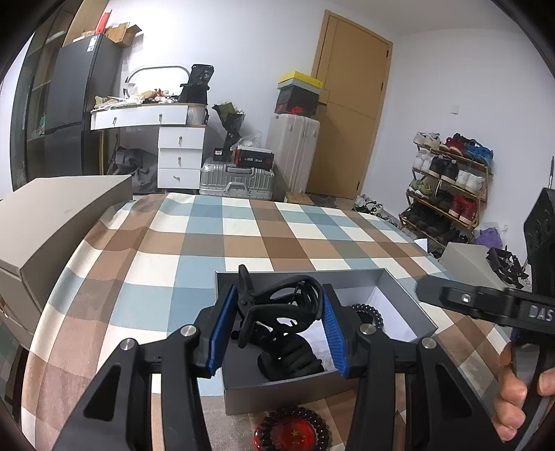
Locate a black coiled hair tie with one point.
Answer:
[369, 314]

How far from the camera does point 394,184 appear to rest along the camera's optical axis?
1.863m

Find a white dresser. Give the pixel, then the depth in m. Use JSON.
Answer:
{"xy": [180, 153], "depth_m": 1.326}

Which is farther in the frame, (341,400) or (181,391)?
(341,400)

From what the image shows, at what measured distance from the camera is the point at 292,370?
0.397ft

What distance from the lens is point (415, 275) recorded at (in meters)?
0.342

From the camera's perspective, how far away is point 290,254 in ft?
1.086

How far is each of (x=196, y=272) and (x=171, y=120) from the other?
1389 millimetres

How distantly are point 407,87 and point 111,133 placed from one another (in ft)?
9.674

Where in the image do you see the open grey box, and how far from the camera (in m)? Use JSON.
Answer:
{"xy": [409, 298], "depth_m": 0.178}

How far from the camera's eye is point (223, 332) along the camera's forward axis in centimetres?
8.5

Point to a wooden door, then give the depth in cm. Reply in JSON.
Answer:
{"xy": [350, 104], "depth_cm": 182.7}

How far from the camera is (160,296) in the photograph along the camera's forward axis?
0.200 meters

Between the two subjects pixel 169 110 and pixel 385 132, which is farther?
pixel 385 132

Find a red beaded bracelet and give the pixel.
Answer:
[291,432]

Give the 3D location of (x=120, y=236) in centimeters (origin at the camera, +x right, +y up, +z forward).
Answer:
(-24.5, 0.2, 26.8)

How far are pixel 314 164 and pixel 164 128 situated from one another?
1.469 metres

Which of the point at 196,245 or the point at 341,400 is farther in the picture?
the point at 196,245

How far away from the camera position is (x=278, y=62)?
1454 mm

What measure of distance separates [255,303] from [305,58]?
87.23 inches

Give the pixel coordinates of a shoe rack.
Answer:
(447,187)

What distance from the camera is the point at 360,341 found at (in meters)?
0.071

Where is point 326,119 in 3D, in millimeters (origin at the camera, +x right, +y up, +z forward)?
(491, 1184, 1868)
